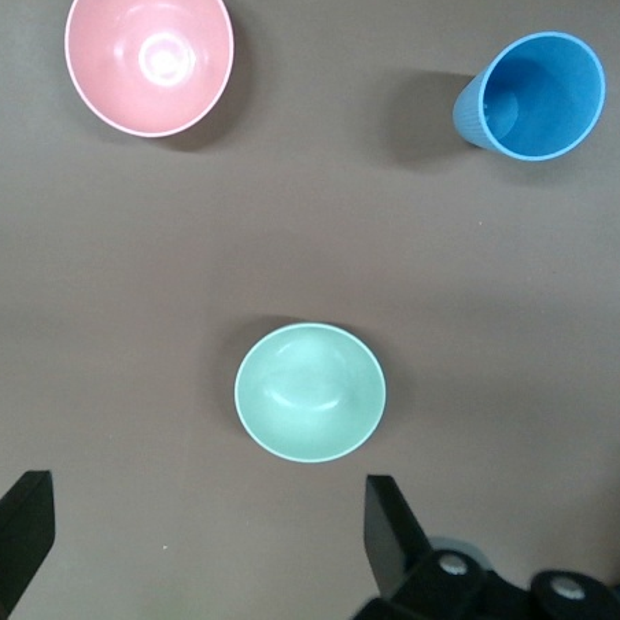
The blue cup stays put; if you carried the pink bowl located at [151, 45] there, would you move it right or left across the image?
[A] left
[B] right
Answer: [B] right
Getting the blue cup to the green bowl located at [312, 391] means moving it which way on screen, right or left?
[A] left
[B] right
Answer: [A] left
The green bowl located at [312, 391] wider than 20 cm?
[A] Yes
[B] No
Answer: [B] No
